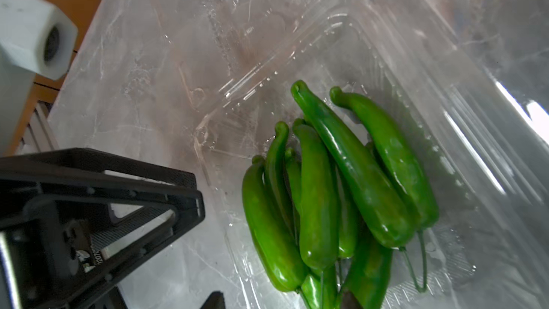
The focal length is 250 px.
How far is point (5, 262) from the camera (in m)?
0.090
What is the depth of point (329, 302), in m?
0.140
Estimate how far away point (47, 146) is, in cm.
40.2
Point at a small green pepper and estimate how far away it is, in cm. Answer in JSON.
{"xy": [279, 255], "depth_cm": 14.2}
